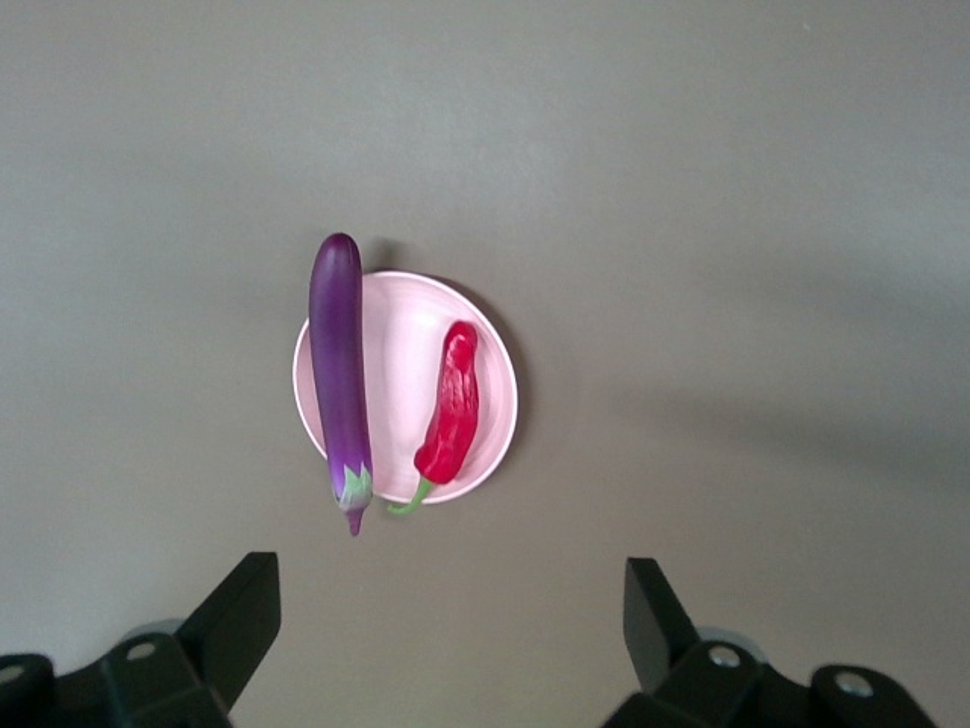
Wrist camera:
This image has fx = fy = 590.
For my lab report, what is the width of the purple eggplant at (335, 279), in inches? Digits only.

1.5

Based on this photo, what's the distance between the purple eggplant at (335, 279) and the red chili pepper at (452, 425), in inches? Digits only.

5.6

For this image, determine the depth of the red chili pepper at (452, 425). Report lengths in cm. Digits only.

46.3

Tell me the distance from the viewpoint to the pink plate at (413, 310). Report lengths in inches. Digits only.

19.0

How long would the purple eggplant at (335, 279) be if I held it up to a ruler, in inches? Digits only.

9.1

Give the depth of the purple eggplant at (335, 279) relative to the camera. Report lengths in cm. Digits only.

42.4

